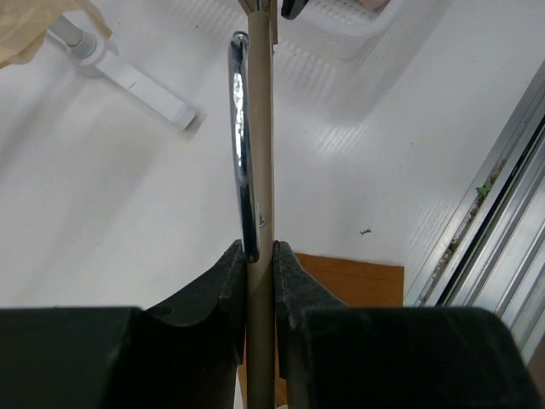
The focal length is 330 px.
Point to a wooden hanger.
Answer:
[261,129]

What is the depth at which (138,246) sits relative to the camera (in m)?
0.404

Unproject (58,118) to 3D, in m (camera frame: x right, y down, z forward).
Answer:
(-0.295, -0.124, 0.449)

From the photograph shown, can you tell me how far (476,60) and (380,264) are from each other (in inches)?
10.53

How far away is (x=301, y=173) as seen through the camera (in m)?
0.393

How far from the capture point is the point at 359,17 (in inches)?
16.20

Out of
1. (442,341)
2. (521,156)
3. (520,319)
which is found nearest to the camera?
(442,341)

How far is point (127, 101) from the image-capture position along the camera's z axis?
439mm

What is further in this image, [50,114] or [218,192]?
[50,114]

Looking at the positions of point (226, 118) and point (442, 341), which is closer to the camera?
point (442, 341)

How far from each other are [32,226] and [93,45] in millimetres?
246

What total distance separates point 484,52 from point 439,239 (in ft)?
0.754

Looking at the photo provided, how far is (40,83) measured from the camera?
1.513 feet

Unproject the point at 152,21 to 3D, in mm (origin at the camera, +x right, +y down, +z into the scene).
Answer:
(-169, -258, 455)

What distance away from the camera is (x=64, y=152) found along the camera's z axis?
0.439 m

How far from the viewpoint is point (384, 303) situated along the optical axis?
1.170 feet

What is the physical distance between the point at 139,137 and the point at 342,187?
0.871ft

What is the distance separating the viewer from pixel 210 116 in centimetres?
42.0
